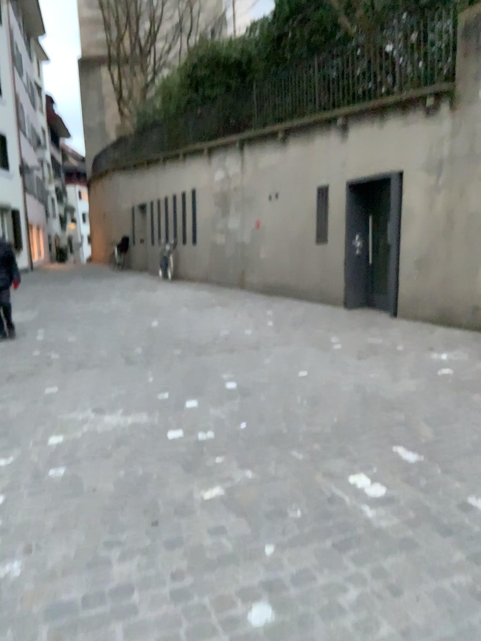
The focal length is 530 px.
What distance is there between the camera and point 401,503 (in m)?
2.46

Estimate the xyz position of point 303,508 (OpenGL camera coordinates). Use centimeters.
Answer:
(30, -90, -248)

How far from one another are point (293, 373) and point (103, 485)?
228 cm

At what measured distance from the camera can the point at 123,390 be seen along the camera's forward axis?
4.64 metres

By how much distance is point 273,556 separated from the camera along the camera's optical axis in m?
2.12

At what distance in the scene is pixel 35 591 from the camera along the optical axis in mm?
2010

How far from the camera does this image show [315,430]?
346 cm

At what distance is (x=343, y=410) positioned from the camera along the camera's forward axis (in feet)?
12.5

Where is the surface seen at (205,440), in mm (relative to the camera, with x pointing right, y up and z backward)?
(-217, -813, -3418)

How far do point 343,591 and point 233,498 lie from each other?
2.79ft

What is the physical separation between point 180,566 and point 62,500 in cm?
93

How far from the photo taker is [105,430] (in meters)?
3.71

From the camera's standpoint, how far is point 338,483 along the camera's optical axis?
270cm

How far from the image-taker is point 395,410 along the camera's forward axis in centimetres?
372

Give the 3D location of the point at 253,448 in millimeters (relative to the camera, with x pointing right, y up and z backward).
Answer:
(82, -817, -3242)

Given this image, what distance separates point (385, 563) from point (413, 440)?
126 cm

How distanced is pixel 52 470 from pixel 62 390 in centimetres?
172
